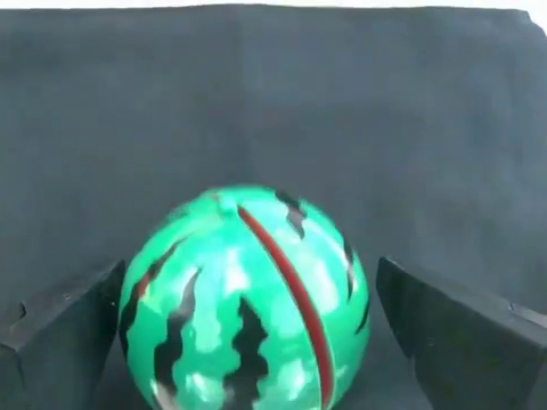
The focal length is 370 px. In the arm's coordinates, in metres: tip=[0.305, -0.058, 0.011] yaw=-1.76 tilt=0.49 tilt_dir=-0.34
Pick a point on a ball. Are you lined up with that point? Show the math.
Ball: at (243, 302)
Where the gripper would land: (259, 270)
Offset right in the picture ~ -0.009 m
Offset up in the picture ~ -0.005 m
Picture right, in the arm's axes = (cos(yaw), sin(yaw)) = (cos(-1.76), sin(-1.76)) = (-0.188, -0.982)
Picture up, in the arm's axes = (-sin(yaw), cos(yaw)) = (0.982, -0.188)
Move = offset right * picture right + offset up * picture up = -0.009 * (-0.188, -0.982) + (-0.005) * (0.982, -0.188) = (-0.003, 0.010) m
Target = tip + move = (0.305, -0.058) + (-0.003, 0.010) = (0.302, -0.048) m
Distance to move = sqrt((-0.003)**2 + 0.010**2) = 0.010 m
Lined up (within 0.02 m)? 0.010 < 0.02, so yes
